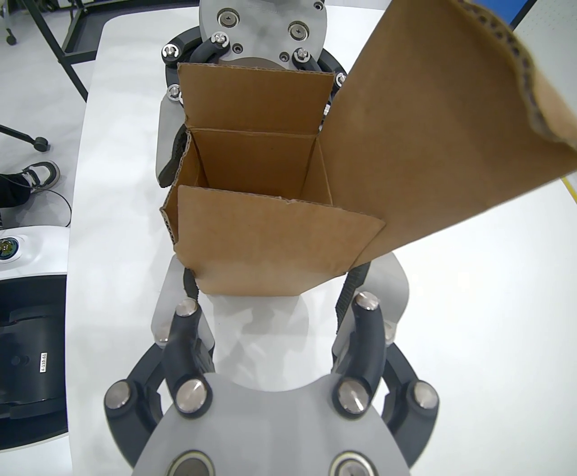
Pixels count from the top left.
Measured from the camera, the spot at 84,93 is 0.660 m away.
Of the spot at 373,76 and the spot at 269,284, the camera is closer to the spot at 373,76.
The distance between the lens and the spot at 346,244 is 0.084 m.
